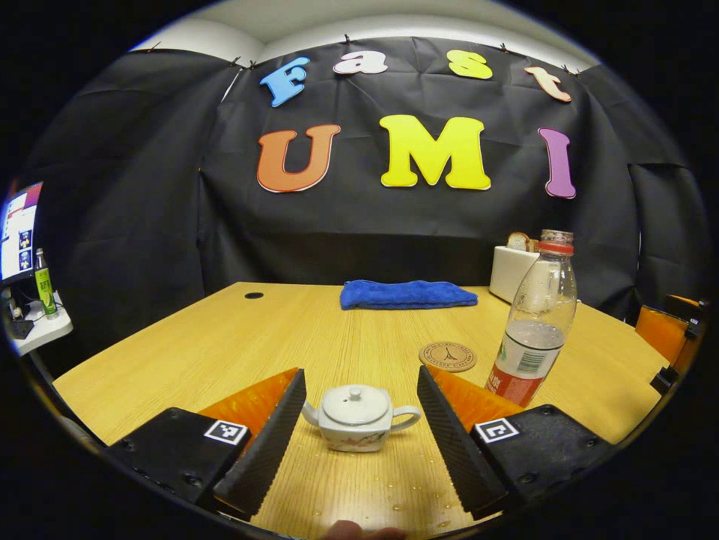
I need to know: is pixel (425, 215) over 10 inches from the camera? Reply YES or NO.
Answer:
YES
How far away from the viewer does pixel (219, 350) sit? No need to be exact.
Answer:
Estimated at 12 inches.
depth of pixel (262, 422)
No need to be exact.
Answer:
The camera is 3 inches from pixel (262, 422).
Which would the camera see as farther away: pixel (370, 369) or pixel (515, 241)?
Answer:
Pixel (515, 241).
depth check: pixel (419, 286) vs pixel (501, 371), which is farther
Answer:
The more distant is pixel (419, 286).
